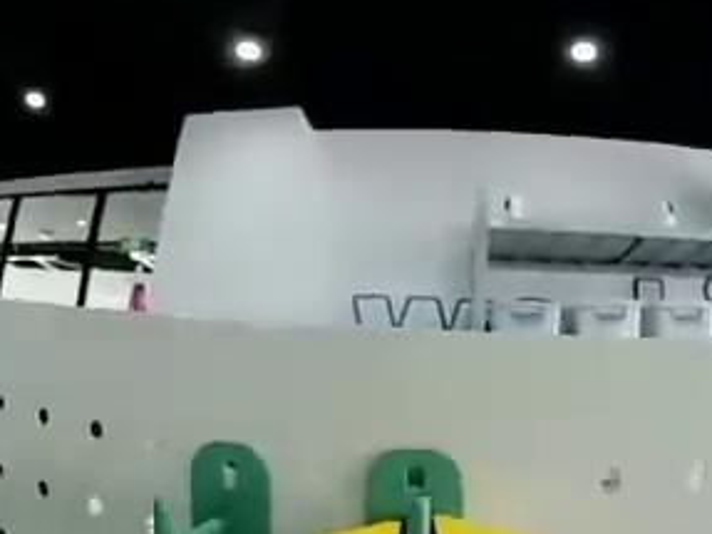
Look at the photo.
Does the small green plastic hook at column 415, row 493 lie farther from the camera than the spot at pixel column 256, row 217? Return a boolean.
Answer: False
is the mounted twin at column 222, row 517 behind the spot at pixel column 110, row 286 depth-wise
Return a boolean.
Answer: False
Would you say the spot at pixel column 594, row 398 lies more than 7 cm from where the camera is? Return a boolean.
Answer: True
